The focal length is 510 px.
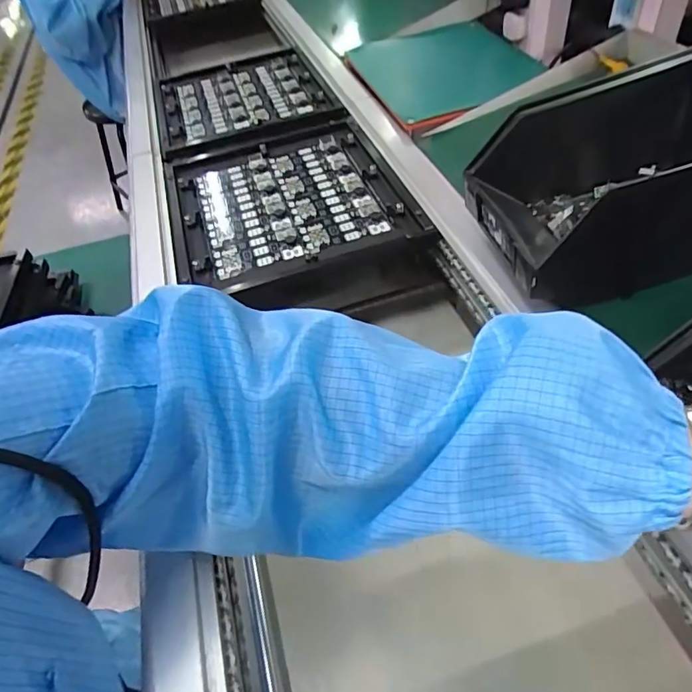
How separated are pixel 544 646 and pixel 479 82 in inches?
34.45

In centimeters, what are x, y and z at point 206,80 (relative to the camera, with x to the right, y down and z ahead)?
(-25.5, -48.5, 93.3)

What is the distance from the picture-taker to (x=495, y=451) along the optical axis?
0.729ft

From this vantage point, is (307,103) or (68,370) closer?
(68,370)

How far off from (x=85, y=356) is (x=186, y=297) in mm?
56

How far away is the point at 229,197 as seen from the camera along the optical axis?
663 millimetres

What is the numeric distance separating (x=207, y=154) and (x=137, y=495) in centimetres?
60.8

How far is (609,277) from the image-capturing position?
0.431 metres

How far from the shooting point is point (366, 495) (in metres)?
0.254

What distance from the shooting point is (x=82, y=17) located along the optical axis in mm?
1409

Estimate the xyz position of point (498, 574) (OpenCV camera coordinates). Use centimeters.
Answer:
(12.1, 18.2, 40.6)

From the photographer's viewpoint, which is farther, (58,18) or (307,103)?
(58,18)

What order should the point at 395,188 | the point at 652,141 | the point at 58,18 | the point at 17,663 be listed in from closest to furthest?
the point at 17,663 → the point at 652,141 → the point at 395,188 → the point at 58,18

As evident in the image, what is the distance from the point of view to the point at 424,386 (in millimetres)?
245

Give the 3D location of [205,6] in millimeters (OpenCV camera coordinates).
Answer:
(-365, -880, 1327)

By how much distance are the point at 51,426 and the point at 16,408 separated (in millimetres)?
15

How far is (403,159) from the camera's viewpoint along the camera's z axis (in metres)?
0.660

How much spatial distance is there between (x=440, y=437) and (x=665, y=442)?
0.090 metres

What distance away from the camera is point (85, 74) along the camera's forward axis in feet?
5.208

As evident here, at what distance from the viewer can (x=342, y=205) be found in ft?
2.013

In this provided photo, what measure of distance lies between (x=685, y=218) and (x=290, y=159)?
48.1 cm

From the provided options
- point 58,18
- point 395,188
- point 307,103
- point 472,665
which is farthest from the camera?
point 58,18

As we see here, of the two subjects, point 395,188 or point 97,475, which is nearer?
point 97,475
